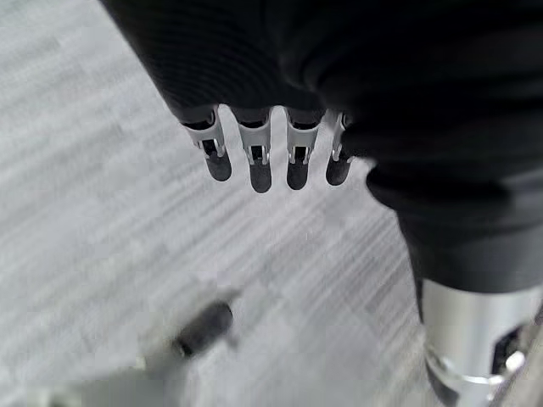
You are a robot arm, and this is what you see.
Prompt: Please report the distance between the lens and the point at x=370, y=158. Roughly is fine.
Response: 7 cm.

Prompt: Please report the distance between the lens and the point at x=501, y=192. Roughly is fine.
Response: 5 cm.

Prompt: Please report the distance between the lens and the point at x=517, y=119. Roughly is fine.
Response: 5 cm.

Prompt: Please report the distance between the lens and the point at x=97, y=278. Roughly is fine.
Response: 52 cm.

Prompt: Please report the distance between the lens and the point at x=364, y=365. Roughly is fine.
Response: 54 cm.

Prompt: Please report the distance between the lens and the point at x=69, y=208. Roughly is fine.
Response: 55 cm.

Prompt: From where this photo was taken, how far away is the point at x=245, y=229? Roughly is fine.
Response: 59 cm.

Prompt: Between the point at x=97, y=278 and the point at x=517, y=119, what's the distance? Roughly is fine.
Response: 63 cm.

